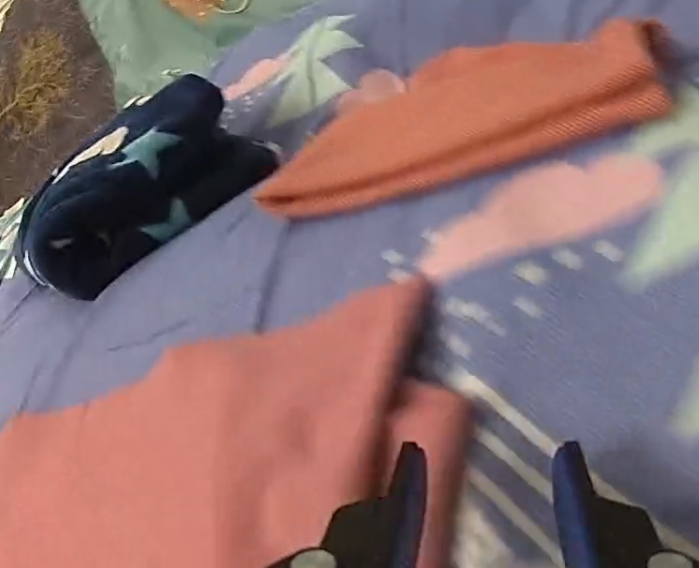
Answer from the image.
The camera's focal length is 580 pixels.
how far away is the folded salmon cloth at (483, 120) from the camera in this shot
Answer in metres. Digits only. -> 0.228
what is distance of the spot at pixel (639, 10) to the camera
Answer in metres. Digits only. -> 0.387
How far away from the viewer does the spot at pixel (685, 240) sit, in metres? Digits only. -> 0.141
